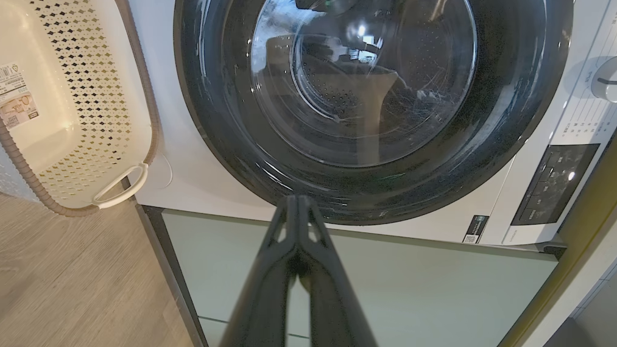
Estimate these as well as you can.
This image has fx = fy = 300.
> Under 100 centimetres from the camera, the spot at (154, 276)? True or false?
true
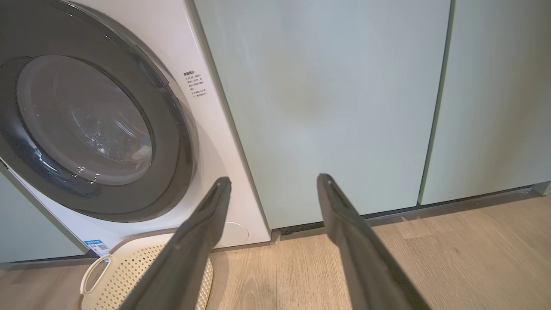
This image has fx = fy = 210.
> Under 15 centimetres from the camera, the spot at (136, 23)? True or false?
false
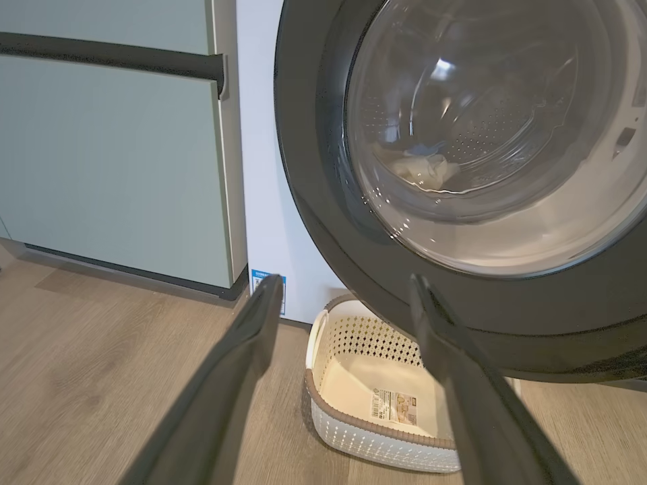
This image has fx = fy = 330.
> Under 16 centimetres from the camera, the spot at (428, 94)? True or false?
false
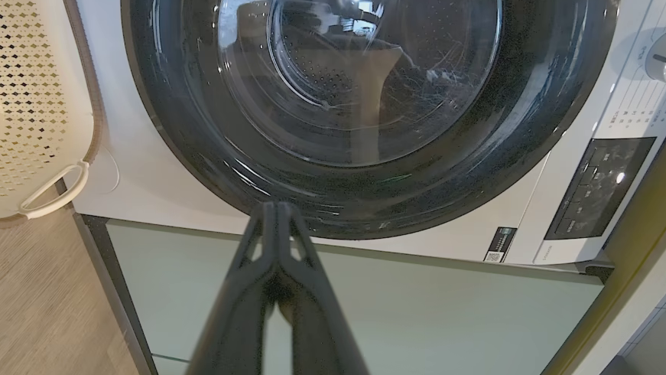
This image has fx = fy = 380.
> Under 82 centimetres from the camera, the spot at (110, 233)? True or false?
true
